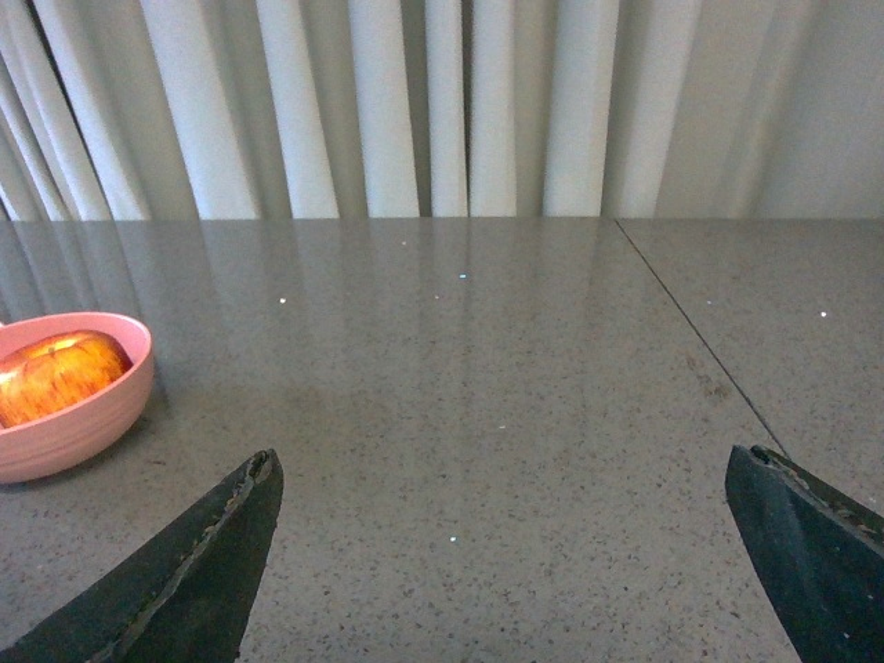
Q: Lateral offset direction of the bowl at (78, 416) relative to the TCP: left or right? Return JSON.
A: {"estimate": "left"}
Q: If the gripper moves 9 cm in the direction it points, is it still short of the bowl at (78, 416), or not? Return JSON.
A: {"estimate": true}
